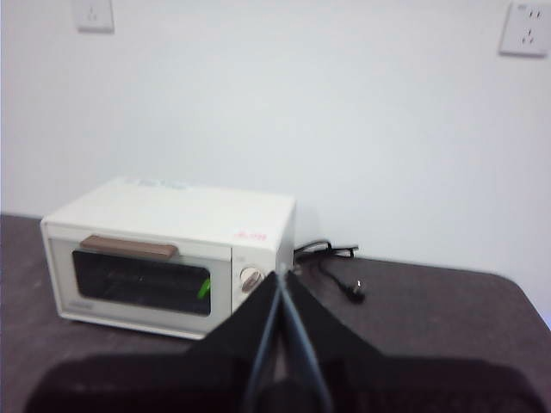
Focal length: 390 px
[request] Between the oven at (172, 220) and the spot at (142, 133), which is further from where the shot was taken? Reply in plain English.
[reply] Between the spot at (142, 133) and the oven at (172, 220), the one lying at greater depth is the spot at (142, 133).
[request] I'm wondering how far the oven at (172, 220) is from the eggplant at (204, 289). A rough figure will do. Reply in plain English.
[reply] The distance separating the eggplant at (204, 289) and the oven at (172, 220) is roughly 12 cm.
[request] Is the eggplant at (204, 289) more remote from the camera than the spot at (479, 385)? Return a boolean.
[reply] true
[request] please estimate depth for the spot at (361, 112)
A rough figure will do. Reply in plain English.
[reply] The scene depth at the spot at (361, 112) is 81 cm.
[request] distance camera the spot at (299, 90)
A rough figure will do. Reply in plain English.
[reply] The estimated depth of the spot at (299, 90) from the camera is 81 cm.
[request] How far away does the spot at (5, 106) sit from the point where this was shot? A rough figure will do. Reply in plain English.
[reply] The z-distance from the camera to the spot at (5, 106) is 93 cm.
